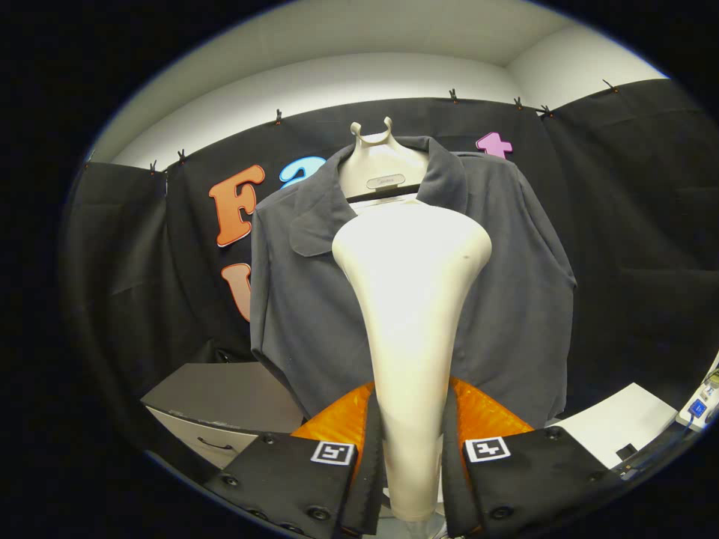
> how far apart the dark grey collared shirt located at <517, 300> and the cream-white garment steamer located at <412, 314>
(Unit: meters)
Approximately 0.253 m.
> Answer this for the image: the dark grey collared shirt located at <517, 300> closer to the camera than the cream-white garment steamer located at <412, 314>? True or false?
False.
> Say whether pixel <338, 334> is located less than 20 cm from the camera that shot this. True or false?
False.
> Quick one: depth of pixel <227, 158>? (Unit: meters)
It's roughly 1.011 m from the lens.
